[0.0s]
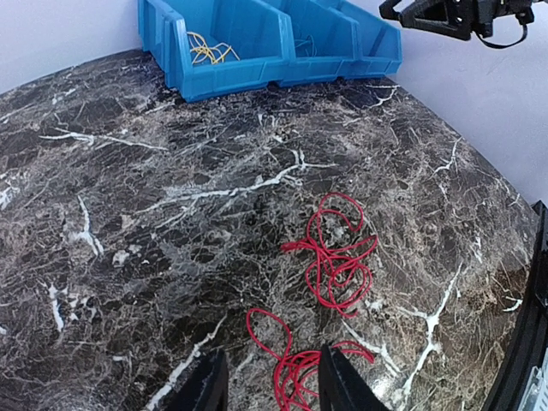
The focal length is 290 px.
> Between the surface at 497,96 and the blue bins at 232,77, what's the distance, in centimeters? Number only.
53.6
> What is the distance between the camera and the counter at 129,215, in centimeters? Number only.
24.4
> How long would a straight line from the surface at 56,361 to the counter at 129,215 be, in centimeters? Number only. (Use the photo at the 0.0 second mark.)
14.1
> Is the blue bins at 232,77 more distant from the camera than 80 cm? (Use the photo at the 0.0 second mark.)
no
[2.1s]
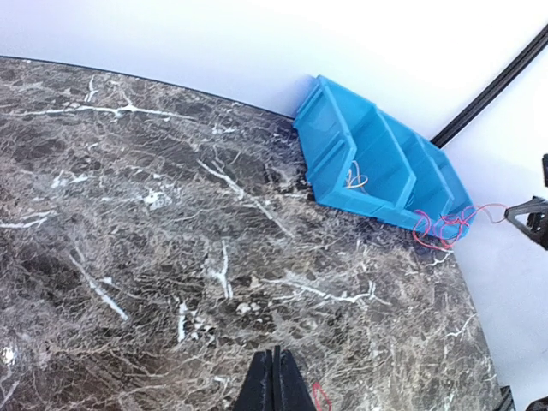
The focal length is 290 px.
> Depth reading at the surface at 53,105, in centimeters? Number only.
31.3
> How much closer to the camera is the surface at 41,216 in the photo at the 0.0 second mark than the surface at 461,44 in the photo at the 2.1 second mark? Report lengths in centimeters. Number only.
27.8
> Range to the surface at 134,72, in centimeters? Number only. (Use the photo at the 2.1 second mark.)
44.5
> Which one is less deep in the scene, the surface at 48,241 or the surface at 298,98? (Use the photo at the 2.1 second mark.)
surface at 48,241
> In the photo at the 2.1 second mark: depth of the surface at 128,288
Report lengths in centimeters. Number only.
25.2
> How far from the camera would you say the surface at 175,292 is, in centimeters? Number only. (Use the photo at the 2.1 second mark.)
27.5
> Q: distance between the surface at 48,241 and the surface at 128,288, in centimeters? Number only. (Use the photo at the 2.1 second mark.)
9.5
